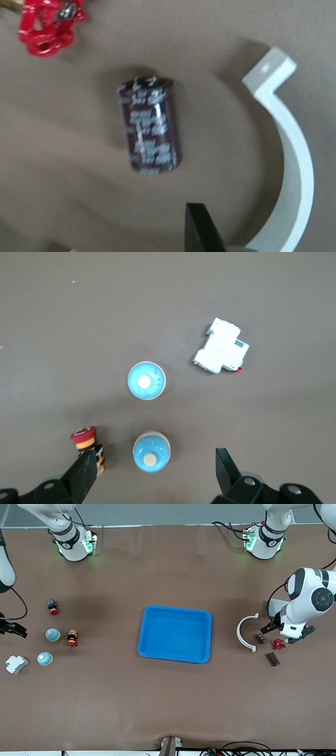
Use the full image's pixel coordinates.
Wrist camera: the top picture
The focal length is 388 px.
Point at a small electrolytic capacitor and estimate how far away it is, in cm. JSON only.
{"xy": [148, 124], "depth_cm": 20.4}
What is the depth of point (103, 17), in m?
0.21
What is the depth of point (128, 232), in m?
0.25
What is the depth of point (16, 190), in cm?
24.2
